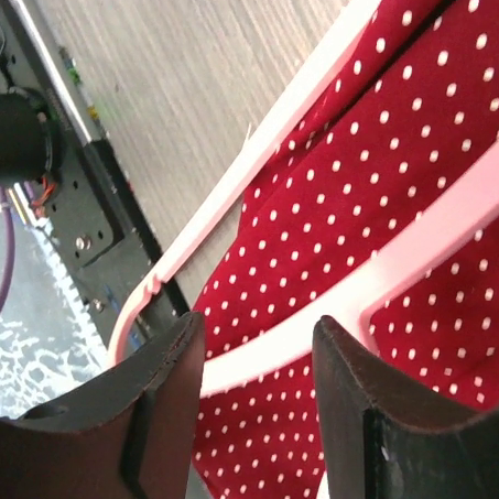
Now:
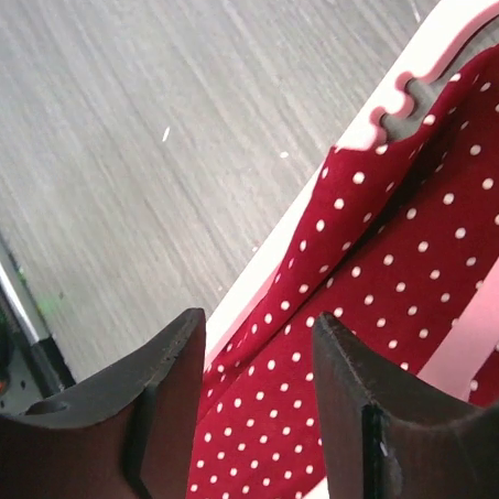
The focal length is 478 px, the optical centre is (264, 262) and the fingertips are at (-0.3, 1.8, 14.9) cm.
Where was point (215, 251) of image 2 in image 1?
[294, 16]
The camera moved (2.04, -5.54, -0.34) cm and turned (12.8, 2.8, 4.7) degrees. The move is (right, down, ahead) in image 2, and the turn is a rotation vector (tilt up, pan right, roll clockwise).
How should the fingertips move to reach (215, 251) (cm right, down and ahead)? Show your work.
Match in image 1: (294, 16)
Lens distortion: small
Without the rotation = (294, 16) rotated by (-12.8, -2.8, -4.7) degrees = (255, 139)
Shift in y = 139 - 251 = -112 px
Pixels from centre = 139 - 262 = -123 px
Depth = (focal length * move down - pixels from centre * move ahead) / shift = (478 * (-5.54) - (-123) * (-0.34)) / (-112) = (-2648.12 - 41.82) / (-112) = -2689.94 / (-112) = 24.0 cm
Right of the camera = (x - centre x) * depth / focal length = (215 - 264) * 24.0 / 478 = -2.5 cm
Down from the camera = (y - centre y) * depth / focal length = (251 - 262) * 24.0 / 478 = -0.6 cm
Offset = (right, down, depth) - fingertips = (-2.5, -0.6, 24.0) - (-0.3, 1.8, 14.9) = (-2.2, -2.4, 9.1) cm
Between the fingers? no
